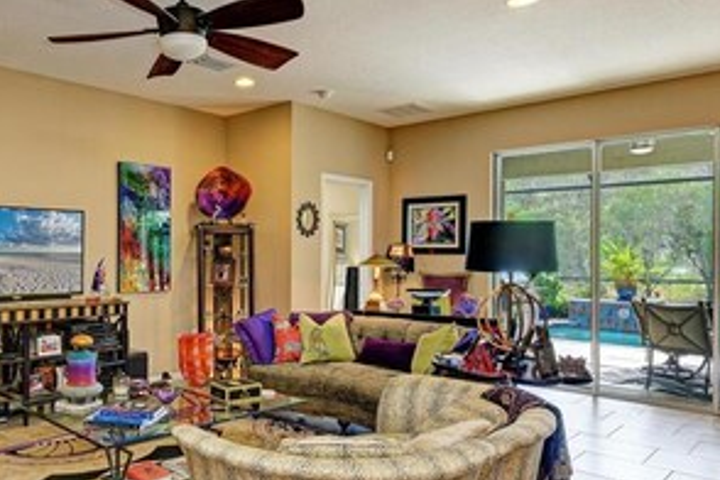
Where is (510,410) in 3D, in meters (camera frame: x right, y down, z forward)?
(0.57, 0.71, 2.85)

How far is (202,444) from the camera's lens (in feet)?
6.26

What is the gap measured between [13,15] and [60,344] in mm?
2539

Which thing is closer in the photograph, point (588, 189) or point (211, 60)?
point (211, 60)

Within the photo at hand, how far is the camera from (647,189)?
6700 mm

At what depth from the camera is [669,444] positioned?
522 centimetres

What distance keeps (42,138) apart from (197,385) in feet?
8.60

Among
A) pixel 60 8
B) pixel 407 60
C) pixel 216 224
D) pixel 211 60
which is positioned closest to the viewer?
pixel 60 8

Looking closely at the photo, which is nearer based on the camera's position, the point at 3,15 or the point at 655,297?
the point at 3,15

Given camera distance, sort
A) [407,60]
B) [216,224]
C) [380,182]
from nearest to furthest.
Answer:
1. [407,60]
2. [216,224]
3. [380,182]

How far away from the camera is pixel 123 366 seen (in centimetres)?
505

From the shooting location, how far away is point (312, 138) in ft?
21.8

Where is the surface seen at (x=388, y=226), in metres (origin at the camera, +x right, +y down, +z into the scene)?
(0.23, -0.16, 7.85)

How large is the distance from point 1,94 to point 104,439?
3270mm

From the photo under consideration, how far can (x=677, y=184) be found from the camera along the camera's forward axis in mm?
6600

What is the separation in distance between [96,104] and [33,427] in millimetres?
2974

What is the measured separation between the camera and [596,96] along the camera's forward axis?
6.80 meters

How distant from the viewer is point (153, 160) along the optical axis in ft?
19.5

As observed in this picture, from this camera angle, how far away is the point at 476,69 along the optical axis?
5677 millimetres

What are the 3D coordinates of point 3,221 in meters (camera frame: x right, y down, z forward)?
(-2.92, -0.16, 4.54)

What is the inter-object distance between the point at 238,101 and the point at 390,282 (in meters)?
2.71

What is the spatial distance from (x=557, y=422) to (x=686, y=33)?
11.5ft

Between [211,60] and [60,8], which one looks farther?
[211,60]
